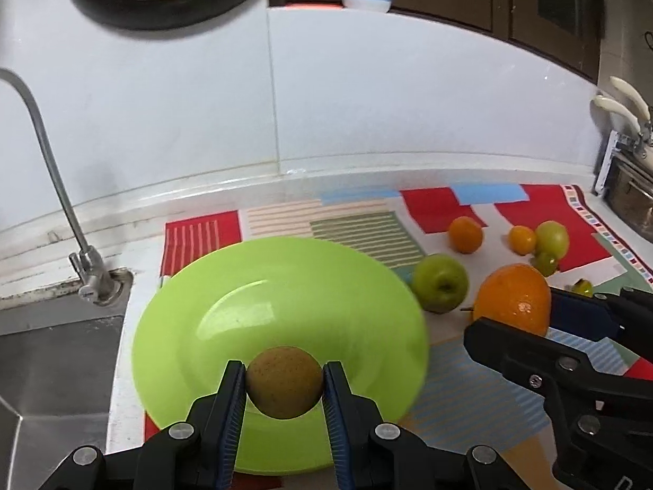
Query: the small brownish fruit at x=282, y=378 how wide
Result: approx. 2.6 cm
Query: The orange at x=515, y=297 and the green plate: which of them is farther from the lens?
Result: the green plate
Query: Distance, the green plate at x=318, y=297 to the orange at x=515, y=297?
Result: approx. 18.2 cm
